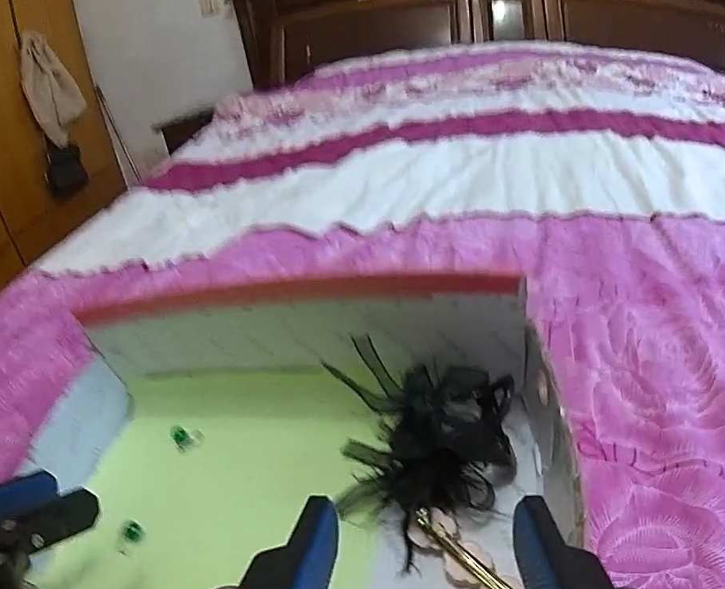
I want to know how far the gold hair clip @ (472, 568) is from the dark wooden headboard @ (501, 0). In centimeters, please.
Around 178.1 centimeters, point to point.
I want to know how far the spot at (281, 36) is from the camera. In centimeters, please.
168.5 centimeters.
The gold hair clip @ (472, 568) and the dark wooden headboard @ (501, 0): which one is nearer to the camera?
It's the gold hair clip.
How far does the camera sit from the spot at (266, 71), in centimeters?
About 182.6 centimeters from the camera.
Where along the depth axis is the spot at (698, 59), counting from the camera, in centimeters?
Maybe 127.0 centimeters.
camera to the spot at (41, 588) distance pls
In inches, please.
About 7.8 inches.
